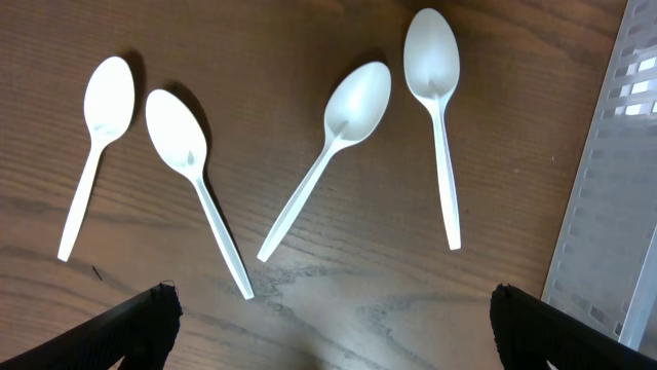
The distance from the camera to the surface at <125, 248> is 26.2cm.
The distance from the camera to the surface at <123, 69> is 23.1cm.
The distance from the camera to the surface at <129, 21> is 24.1cm.
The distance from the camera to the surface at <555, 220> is 24.3cm.
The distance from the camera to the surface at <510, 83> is 23.4cm.
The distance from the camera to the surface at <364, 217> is 25.0cm.
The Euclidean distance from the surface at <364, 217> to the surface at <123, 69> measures 20.1cm.
